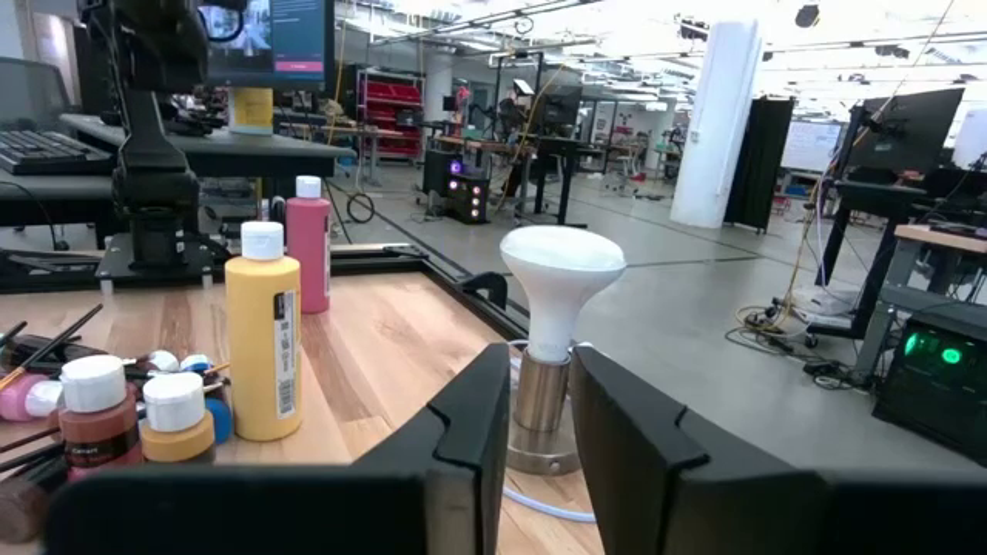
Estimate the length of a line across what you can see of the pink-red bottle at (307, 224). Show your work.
Physical size: about 16.4 cm
Endpoints: (306, 312), (309, 176)
Size in the image = sqrt((309 - 306)^2 + (312 - 176)^2) = 136 px
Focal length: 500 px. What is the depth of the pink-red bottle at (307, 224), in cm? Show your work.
Distance from the camera = focal length * physical size / size in the image = 500 * 16.4 / 136 = 60.3 cm
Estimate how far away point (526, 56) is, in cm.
567.9
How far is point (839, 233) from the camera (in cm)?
314.9
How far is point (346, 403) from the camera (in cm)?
44.0
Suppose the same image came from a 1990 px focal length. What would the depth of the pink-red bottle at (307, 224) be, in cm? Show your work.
Distance from the camera = focal length * physical size / size in the image = 1990 * 16.4 / 136 = 240.0 cm
